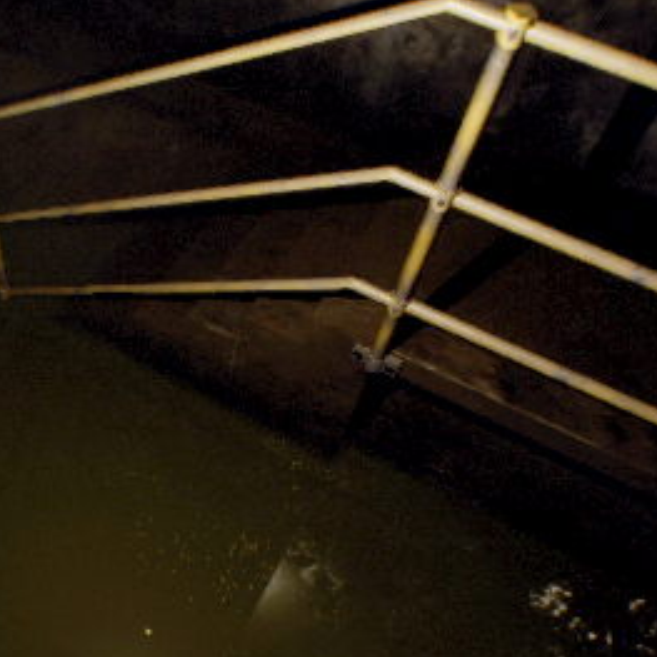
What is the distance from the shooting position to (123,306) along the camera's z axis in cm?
347

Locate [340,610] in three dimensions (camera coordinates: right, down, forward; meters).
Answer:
(0.04, 1.17, 3.24)

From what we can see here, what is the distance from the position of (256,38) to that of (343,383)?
1833 millimetres

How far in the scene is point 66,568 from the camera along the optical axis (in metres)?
3.09

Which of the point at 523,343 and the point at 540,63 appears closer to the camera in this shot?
the point at 523,343

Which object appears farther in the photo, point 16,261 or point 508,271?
point 16,261

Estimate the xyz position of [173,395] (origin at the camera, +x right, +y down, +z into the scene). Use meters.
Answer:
(-0.72, 0.32, 3.57)

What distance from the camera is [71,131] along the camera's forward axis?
421cm

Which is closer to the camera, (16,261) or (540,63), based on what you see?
(540,63)

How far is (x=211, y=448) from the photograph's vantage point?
359cm

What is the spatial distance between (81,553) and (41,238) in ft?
5.45

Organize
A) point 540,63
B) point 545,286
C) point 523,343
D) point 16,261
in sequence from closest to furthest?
1. point 523,343
2. point 545,286
3. point 540,63
4. point 16,261

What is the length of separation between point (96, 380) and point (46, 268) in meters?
0.65

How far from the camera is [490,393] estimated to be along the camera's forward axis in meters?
2.83

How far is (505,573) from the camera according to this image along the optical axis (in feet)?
11.1

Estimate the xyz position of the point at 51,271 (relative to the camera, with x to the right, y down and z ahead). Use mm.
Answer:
(-1388, -277, 3856)

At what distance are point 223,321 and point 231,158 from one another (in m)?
1.23

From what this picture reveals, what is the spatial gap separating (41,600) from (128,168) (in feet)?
7.34

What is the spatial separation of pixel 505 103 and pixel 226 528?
2188 millimetres

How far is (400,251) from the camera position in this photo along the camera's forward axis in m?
3.19

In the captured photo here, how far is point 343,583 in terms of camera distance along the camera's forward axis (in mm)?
3316

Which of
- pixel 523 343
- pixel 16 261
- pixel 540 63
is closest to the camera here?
pixel 523 343

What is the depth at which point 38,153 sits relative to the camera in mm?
4167
